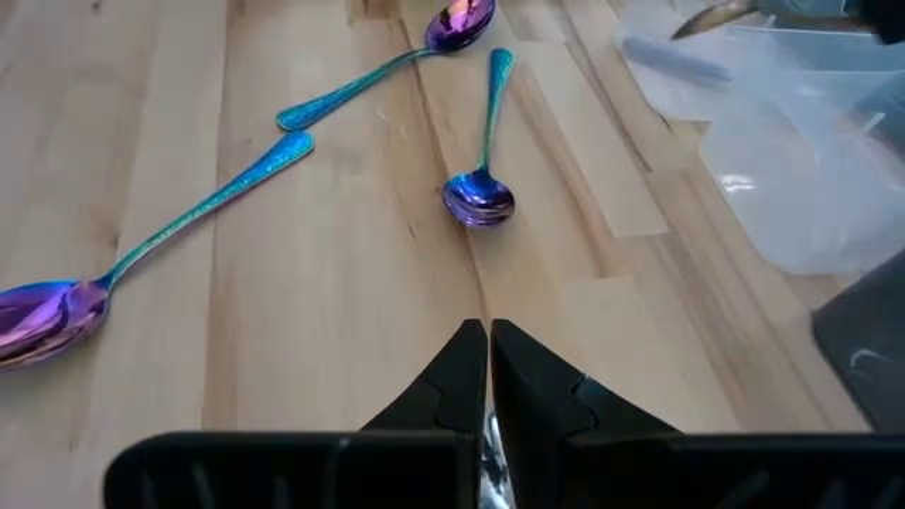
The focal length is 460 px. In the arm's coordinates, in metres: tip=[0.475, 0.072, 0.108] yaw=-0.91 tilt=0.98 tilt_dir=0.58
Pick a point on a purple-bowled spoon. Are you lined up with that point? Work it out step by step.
Purple-bowled spoon: pixel (51, 310)
Where the gripper would land, going straight down: (441, 449)
Offset right in the image ~ -0.171 m
Offset up in the image ~ 0.046 m
Image right, in the arm's axes = (cos(yaw), sin(yaw)) = (cos(-0.91), sin(-0.91)) = (0.614, -0.790)
Image up, in the arm's axes = (-sin(yaw), cos(yaw)) = (0.790, 0.614)
Move = offset right * image right + offset up * image up = -0.171 * (0.614, -0.790) + 0.046 * (0.790, 0.614) = (-0.069, 0.163) m
Goal = tip + move = (0.475, 0.072) + (-0.069, 0.163) = (0.406, 0.235) m
Distance to move = sqrt((-0.069)**2 + 0.163**2) = 0.177 m
Lined up (within 0.02 m)? 0.177 >= 0.02, so no
